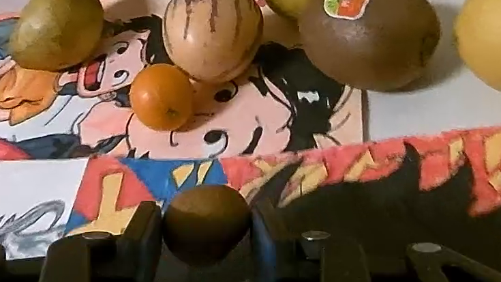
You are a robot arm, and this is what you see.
Would pushing the orange fruit seen at (x=159, y=94) away from the kiwi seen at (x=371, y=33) send it rightward in this image?
A. yes
B. no
B. no
Is less or more of the orange fruit seen at (x=159, y=94) found on the photo's right half than on its left half?
A. more
B. less
B. less
